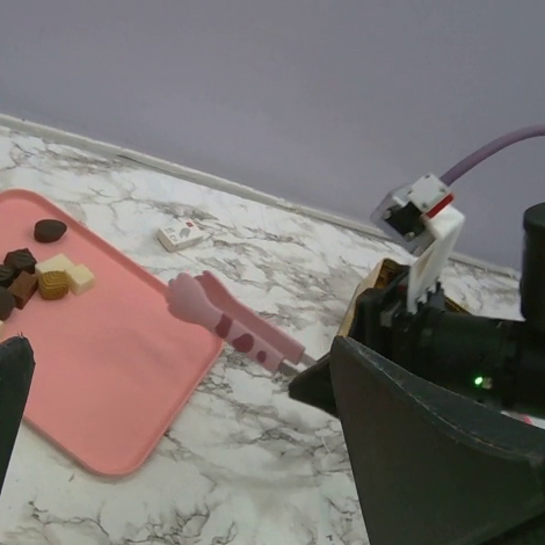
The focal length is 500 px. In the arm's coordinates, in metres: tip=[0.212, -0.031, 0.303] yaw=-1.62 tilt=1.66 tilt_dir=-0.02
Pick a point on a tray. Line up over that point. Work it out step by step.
Tray: pixel (102, 371)
Where the gripper would land: below the image
Error right in the image ≈ 0.022 m
Error up in the image ≈ 0.189 m
Image right, in the arm's axes = (cos(yaw), sin(yaw)) = (cos(-1.62), sin(-1.62)) = (-0.049, -0.999)
Image up, in the arm's axes = (-sin(yaw), cos(yaw)) = (0.999, -0.049)
Move = error right × image right + error up × image up = 0.022 × (-0.049, -0.999) + 0.189 × (0.999, -0.049) = (0.188, -0.031) m
New position = tip + move = (0.212, -0.031) + (0.188, -0.031) = (0.400, -0.062) m
Distance to move = √(0.188² + (-0.031)²) = 0.191 m
Lined up before the move (within 0.02 m)? 0.191 ≥ 0.02, so no
